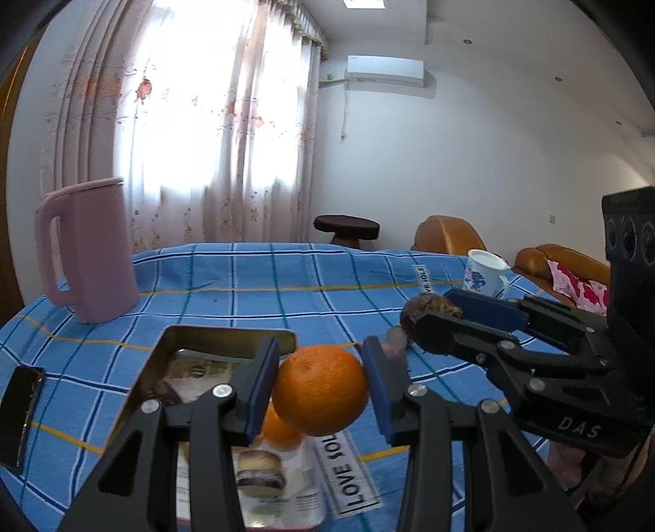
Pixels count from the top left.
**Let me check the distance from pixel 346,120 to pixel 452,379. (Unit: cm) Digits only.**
271.1

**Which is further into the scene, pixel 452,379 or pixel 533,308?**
pixel 452,379

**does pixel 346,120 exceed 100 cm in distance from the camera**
yep

